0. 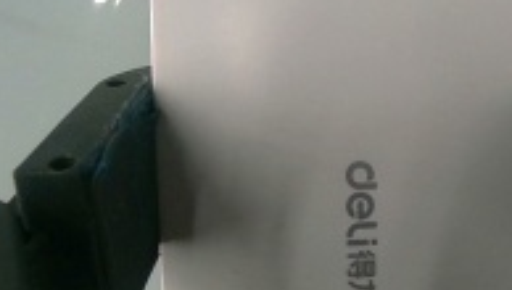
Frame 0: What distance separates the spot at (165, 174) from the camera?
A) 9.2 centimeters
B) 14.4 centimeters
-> A) 9.2 centimeters
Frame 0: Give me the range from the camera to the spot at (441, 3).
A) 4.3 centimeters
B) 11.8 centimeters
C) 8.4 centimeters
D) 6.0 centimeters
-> C) 8.4 centimeters
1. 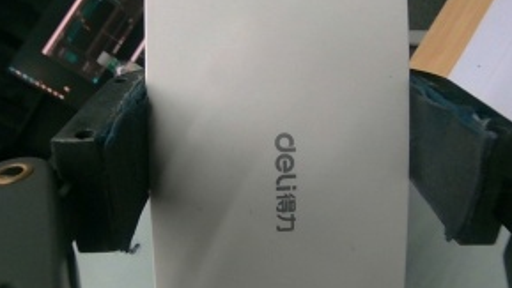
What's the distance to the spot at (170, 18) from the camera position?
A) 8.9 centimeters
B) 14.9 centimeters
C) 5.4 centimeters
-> A) 8.9 centimeters
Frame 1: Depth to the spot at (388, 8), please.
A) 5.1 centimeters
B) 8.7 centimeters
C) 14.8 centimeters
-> B) 8.7 centimeters
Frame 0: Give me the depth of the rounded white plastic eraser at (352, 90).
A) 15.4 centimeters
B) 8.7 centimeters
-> B) 8.7 centimeters
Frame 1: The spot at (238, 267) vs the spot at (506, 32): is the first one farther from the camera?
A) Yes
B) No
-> B) No
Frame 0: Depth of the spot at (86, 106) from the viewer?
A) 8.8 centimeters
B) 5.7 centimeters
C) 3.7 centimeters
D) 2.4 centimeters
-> A) 8.8 centimeters
